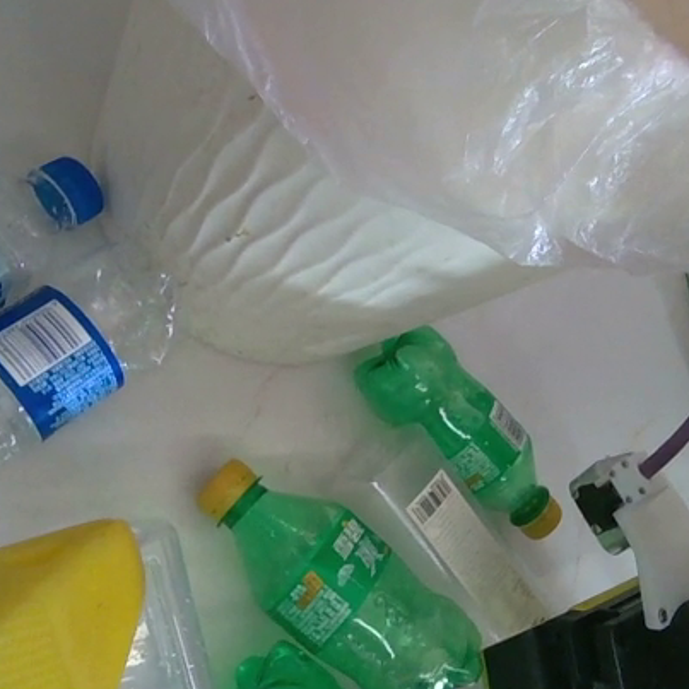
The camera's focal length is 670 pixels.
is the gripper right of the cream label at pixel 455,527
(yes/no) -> no
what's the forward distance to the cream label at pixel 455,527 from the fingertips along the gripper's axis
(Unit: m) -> 0.207
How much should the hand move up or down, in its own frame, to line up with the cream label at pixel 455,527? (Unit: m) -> down by 0.196
